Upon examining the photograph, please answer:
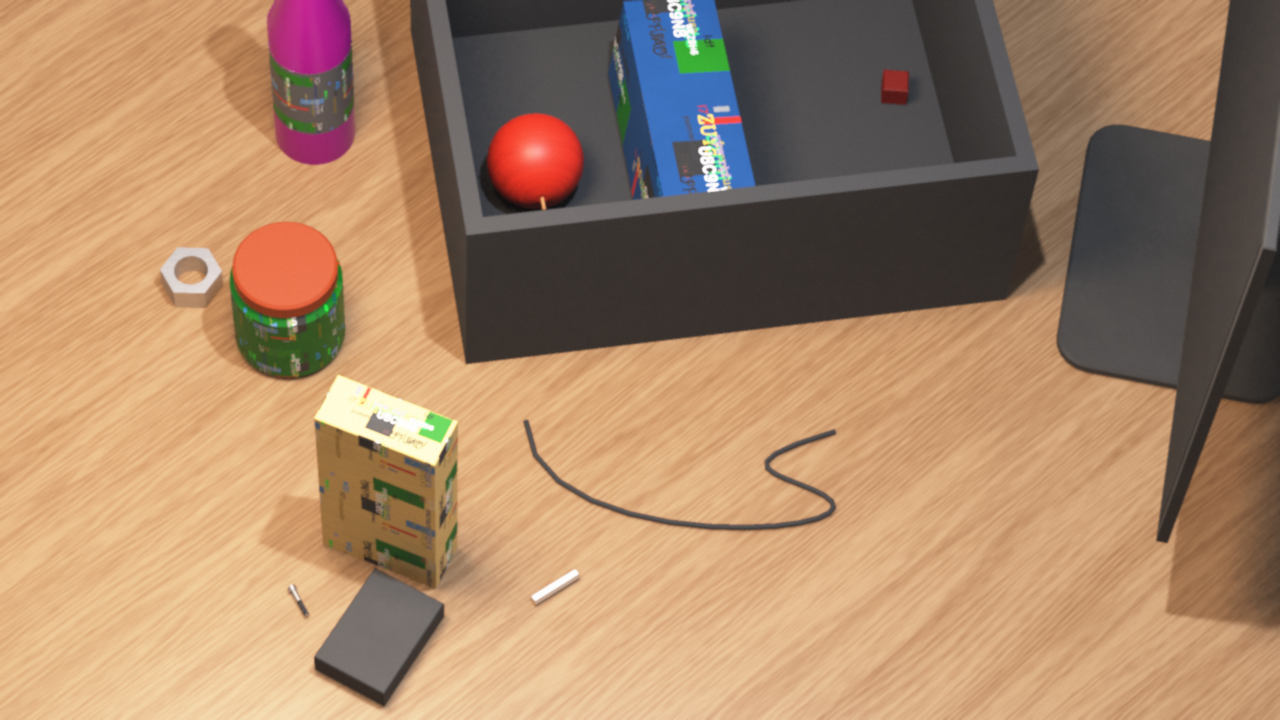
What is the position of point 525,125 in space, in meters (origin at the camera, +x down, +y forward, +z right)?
(-0.170, 2.522, -0.083)

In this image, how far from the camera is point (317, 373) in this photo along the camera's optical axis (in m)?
2.49

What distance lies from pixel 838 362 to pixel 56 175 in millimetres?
594

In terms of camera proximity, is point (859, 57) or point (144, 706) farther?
point (859, 57)

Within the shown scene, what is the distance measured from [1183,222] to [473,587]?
0.61 metres

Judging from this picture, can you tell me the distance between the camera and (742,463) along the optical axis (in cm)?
246.7

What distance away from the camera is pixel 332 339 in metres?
2.47

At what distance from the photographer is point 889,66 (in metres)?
2.65

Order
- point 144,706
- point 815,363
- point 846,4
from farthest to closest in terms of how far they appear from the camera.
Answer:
point 846,4 → point 815,363 → point 144,706

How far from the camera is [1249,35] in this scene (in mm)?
2360

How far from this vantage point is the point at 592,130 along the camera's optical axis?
2.61 meters

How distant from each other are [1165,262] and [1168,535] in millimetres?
303

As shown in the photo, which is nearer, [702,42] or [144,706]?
[144,706]

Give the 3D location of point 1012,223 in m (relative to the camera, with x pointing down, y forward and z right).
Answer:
(-0.097, 2.458, 0.264)

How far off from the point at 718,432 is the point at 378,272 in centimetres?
27.9

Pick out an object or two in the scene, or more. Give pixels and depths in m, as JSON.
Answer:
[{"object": "cube", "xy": [894, 87], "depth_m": 2.616}]

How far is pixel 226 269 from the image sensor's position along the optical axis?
253.1 cm

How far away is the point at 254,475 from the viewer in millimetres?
2443
